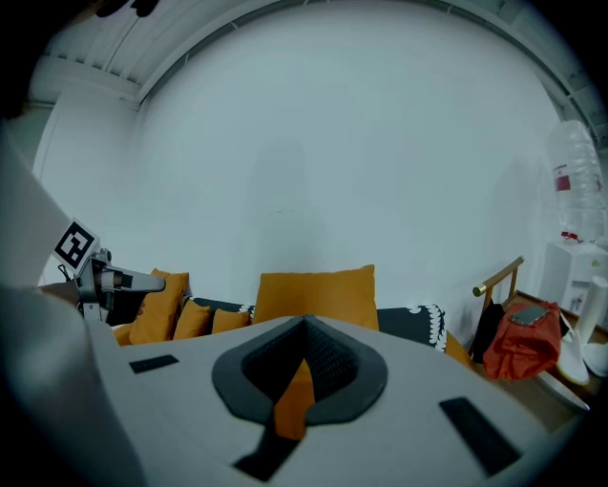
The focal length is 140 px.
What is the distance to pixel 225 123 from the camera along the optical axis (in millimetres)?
511

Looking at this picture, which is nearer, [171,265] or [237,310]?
[237,310]

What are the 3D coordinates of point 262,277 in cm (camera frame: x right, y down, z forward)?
(-15.0, 12.4, 51.0)

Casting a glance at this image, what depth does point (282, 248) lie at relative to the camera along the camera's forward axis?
0.501 metres

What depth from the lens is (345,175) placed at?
1.370ft

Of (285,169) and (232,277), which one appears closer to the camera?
(285,169)

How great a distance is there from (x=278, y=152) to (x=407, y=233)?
0.515 metres

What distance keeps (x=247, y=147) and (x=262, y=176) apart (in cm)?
15.7

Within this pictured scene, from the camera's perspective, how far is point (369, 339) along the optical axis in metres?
0.065

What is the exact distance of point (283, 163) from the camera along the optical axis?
0.467m

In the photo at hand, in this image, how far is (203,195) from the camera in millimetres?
577

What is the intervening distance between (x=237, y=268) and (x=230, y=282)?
82 mm

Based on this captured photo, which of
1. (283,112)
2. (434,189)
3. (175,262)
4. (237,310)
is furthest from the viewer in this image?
(175,262)

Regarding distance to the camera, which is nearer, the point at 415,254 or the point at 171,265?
the point at 415,254

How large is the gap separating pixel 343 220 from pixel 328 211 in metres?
0.052

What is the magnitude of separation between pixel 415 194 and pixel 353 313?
396 millimetres

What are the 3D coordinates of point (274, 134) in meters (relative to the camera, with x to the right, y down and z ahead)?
(-0.113, -0.414, 0.463)

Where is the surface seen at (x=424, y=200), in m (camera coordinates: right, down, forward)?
(0.373, -0.135, 0.360)

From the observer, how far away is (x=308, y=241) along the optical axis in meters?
0.472

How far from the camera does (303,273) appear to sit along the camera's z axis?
0.459 metres

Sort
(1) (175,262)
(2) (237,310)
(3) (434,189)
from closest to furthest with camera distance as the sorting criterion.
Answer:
1. (3) (434,189)
2. (2) (237,310)
3. (1) (175,262)

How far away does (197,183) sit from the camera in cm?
58.2

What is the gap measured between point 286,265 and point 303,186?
0.277m
